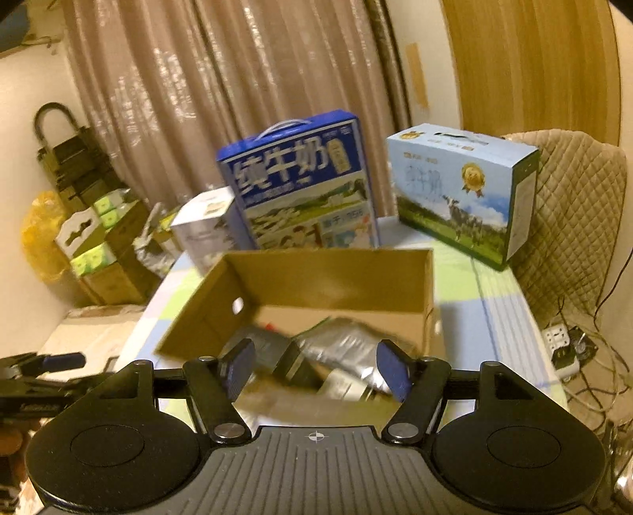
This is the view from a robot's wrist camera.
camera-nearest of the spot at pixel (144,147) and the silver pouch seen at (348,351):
The silver pouch seen at (348,351).
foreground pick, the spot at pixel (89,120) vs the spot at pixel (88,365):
The spot at pixel (88,365).
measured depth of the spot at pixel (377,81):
108 cm.
